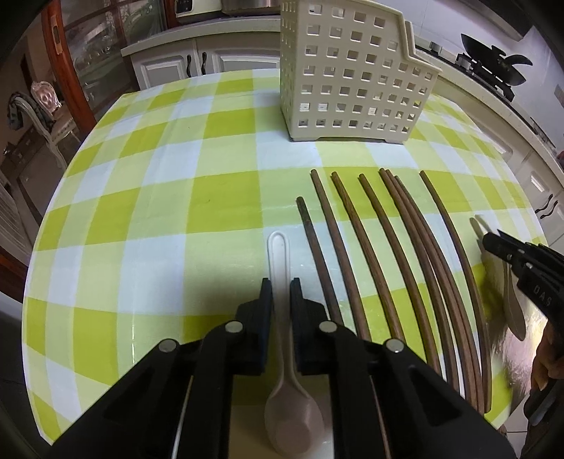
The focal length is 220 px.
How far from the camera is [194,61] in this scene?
0.52 metres

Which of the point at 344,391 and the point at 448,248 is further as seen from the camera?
the point at 448,248

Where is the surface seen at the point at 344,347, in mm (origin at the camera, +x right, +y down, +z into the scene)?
(21, 39, 64)

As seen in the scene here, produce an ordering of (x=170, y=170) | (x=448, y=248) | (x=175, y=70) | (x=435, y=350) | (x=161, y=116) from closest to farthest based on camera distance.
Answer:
(x=435, y=350) → (x=448, y=248) → (x=170, y=170) → (x=161, y=116) → (x=175, y=70)

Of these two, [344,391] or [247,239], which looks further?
[247,239]

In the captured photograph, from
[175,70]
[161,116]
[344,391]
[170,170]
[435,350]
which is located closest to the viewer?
[344,391]

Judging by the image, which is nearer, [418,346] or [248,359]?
[248,359]

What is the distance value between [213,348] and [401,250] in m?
0.14

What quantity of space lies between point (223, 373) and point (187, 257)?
0.10 meters

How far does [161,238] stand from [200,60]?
2.303 feet

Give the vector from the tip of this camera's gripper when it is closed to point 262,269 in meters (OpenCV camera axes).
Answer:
(-0.011, -0.011, 0.007)

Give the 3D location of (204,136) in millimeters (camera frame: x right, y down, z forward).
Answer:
(-82, -102, 206)

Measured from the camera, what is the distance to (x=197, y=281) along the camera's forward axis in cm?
13.2

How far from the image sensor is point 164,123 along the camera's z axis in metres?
0.23

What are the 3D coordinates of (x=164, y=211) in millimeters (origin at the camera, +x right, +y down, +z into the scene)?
(-94, -17, 157)

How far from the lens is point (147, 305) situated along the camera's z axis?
0.396 feet

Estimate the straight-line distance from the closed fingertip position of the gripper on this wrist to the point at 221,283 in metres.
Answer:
0.04

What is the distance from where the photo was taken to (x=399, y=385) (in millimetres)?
45

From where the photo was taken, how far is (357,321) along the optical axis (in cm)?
12.1

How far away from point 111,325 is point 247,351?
0.12 m

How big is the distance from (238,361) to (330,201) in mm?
134

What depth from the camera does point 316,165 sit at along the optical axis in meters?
0.18

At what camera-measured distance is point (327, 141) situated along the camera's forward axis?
0.20 meters

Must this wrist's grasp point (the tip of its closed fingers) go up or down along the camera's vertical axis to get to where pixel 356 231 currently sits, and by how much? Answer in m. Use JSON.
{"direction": "up", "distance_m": 0.036}

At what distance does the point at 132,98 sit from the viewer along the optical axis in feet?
0.94

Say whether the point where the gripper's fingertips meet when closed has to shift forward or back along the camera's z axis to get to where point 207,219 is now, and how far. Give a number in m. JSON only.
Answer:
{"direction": "forward", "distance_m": 0.024}

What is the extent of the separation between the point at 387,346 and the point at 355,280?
75 mm
